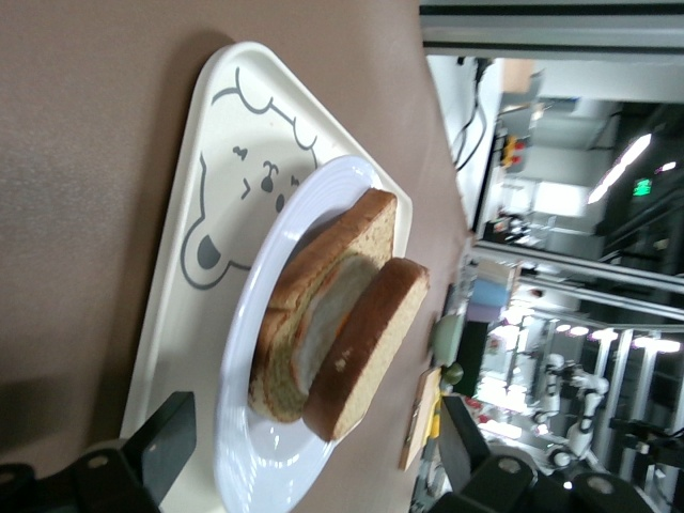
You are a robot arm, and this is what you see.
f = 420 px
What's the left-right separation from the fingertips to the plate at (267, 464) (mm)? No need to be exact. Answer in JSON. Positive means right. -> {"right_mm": -37}
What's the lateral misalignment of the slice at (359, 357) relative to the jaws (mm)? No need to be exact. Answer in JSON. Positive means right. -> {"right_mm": 17}
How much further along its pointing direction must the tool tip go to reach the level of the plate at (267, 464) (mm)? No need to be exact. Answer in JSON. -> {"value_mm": 79}
